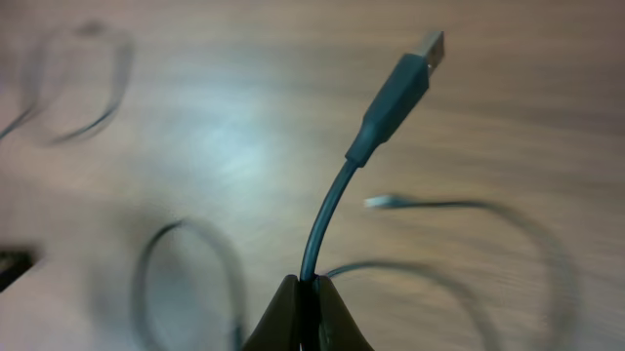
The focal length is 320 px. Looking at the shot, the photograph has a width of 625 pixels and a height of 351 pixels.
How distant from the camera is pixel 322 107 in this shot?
0.970ft

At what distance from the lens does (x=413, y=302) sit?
0.801 ft

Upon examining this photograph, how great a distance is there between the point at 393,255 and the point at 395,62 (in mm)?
167

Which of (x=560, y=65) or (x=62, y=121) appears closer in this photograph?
(x=560, y=65)

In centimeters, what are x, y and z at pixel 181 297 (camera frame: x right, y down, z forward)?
(-12.7, 12.3, 31.3)

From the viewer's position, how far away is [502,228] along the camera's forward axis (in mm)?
232

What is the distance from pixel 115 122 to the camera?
0.383 meters

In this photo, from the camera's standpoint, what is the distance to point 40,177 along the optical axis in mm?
412

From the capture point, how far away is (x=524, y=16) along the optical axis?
25.1 cm

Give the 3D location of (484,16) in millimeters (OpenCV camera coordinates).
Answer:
(146, -132, 261)

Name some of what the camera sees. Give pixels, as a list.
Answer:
- cable (327, 214)

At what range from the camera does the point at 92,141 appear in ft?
1.284

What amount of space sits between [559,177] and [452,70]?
114 millimetres

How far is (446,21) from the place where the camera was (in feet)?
0.888

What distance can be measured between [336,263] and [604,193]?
19.8 centimetres

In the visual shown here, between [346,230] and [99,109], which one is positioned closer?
[346,230]

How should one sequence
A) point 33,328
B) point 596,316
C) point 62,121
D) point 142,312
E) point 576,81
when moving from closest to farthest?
1. point 596,316
2. point 576,81
3. point 142,312
4. point 33,328
5. point 62,121

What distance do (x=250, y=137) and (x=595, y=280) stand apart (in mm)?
292
